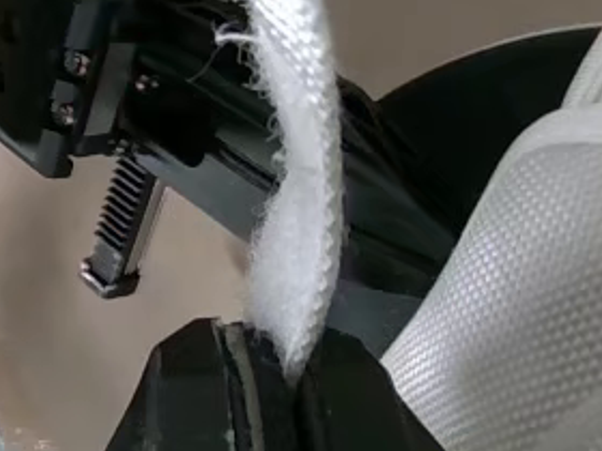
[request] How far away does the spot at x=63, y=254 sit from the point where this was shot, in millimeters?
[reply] around 278 mm
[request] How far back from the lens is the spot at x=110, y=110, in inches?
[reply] around 6.1 in
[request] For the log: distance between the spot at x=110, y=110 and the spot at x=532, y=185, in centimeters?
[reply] around 7.7 cm
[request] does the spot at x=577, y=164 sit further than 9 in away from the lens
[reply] no
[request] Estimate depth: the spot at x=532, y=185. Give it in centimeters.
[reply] around 12.3 cm
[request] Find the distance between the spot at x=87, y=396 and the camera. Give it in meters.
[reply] around 0.256 m
